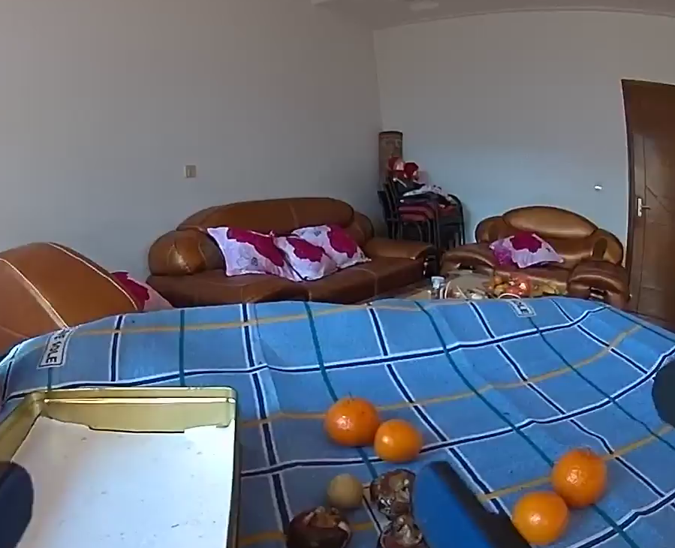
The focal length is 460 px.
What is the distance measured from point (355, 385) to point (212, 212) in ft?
8.750

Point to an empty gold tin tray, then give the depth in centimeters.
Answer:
[122, 535], 23.9 centimeters

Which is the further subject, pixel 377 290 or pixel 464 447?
pixel 377 290

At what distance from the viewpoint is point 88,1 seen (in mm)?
2189

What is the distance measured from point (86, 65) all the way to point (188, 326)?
2535 millimetres

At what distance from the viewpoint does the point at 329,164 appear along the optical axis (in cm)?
413.0

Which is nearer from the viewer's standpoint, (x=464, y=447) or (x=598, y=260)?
(x=464, y=447)

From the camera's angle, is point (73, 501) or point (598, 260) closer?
point (73, 501)

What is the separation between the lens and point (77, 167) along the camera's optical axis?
2.310 m

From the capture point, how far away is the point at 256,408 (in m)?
0.424

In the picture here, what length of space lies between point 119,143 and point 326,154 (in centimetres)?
199.5

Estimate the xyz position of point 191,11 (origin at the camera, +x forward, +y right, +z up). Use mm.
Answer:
(2823, -910, 1937)

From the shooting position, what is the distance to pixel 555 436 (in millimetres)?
383

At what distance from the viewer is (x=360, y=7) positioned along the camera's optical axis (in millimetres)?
4019

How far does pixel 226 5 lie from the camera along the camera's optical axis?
3067 millimetres

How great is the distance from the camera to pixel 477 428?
407 millimetres

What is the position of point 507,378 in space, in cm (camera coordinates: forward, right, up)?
(50.2, 20.4, -11.3)

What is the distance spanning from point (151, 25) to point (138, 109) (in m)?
0.636
